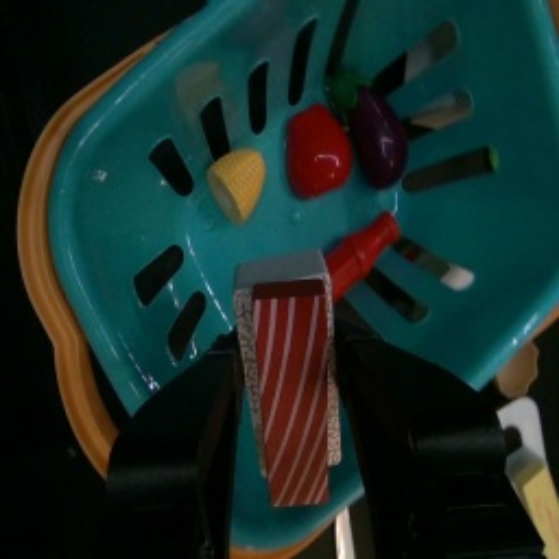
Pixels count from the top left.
(1) how far between the surface at x=488, y=464 and the surface at x=73, y=459
[a] 12.7 cm [b] 6.0 cm [c] 57.0 cm [d] 26.9 cm
Solution: d
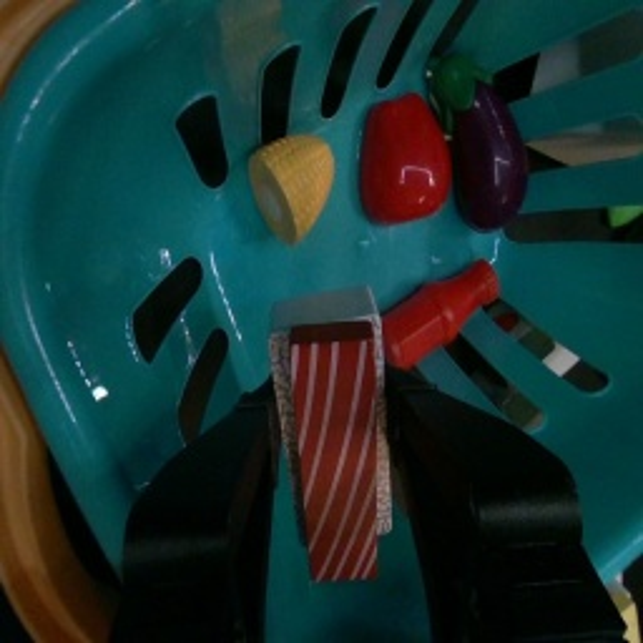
(2) how far between the surface at x=169, y=551 and the surface at x=533, y=516
[a] 1.6 cm [b] 4.2 cm [c] 6.6 cm [d] 2.6 cm
Solution: c
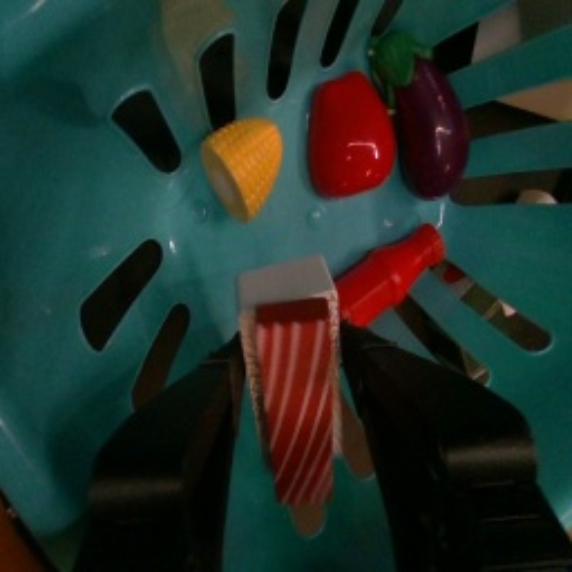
(3) how far between the surface at x=170, y=470 and the surface at x=523, y=470
[a] 1.9 cm [b] 7.3 cm [c] 4.7 cm [d] 3.0 cm
Solution: b
